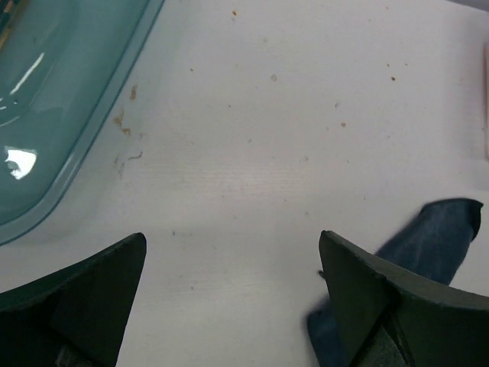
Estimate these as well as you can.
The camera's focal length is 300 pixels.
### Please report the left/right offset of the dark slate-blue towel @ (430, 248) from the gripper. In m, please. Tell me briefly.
Close to 0.260 m right.

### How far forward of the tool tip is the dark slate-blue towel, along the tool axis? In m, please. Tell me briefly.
Approximately 0.126 m.

